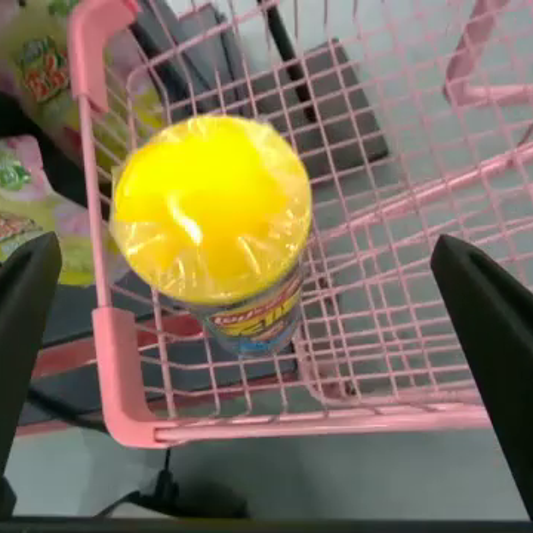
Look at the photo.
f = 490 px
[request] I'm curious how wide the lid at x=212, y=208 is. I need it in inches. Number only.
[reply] 3
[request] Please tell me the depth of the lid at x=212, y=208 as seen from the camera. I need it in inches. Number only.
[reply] 7
